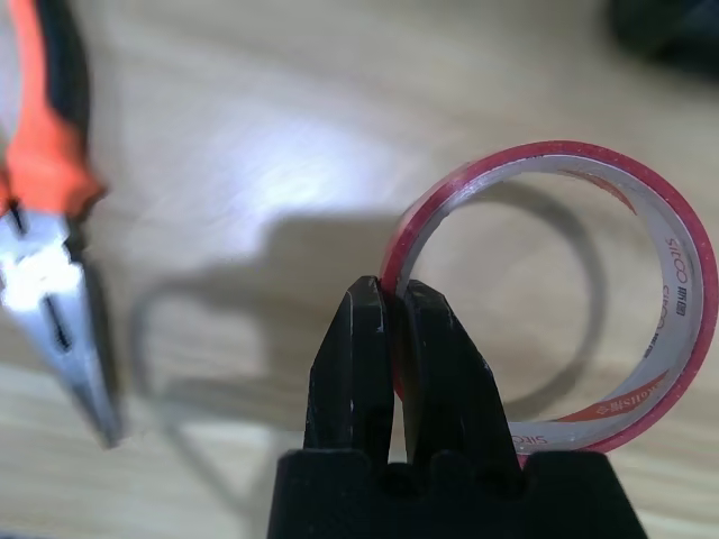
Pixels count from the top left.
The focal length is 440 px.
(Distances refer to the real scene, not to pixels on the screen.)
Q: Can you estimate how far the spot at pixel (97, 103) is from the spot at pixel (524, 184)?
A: approx. 0.140 metres
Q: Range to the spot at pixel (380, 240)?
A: approx. 0.145 metres
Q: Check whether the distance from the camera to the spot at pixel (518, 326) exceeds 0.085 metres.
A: yes
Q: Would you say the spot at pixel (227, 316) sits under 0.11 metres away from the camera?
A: no
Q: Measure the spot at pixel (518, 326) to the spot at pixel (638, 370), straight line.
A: approx. 0.039 metres
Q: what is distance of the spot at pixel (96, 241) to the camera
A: approx. 0.136 metres
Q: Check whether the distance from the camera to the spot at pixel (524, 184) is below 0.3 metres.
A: yes
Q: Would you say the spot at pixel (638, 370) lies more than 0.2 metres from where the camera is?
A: no
